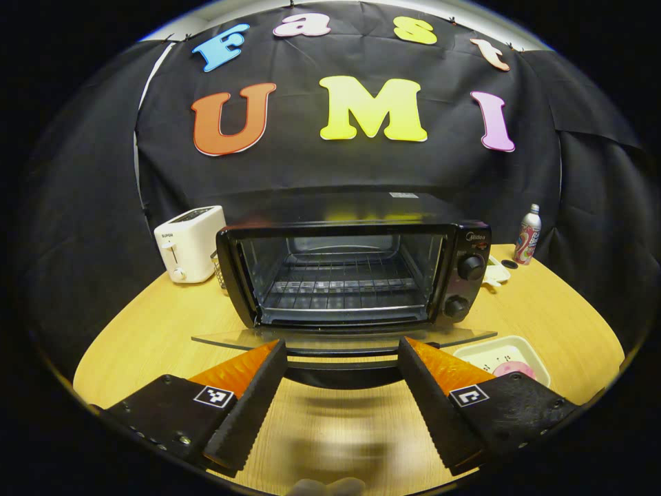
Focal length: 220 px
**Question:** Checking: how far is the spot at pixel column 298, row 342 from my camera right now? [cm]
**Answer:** Roughly 27.2 cm

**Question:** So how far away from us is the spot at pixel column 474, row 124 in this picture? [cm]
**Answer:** Roughly 49.7 cm

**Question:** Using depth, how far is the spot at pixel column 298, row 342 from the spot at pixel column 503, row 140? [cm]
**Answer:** Roughly 88.5 cm

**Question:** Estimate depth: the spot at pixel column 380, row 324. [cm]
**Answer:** Roughly 26.1 cm

